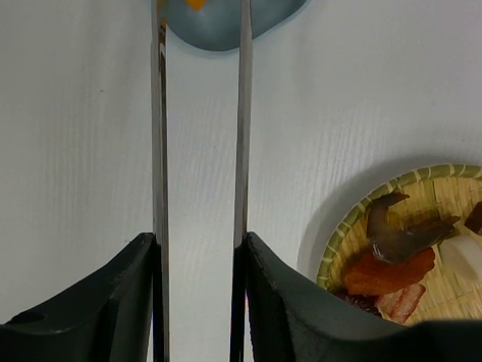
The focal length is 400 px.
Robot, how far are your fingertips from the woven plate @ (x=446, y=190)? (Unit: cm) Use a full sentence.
The separation between the fingertips and the woven plate @ (x=446, y=190) measures 21.7 cm.

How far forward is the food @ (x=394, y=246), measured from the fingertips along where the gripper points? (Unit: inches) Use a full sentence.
In the pointing direction, the distance still to close between the jaws and the food @ (x=394, y=246) is 2.5 in.

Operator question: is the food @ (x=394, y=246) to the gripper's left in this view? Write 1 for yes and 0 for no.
0

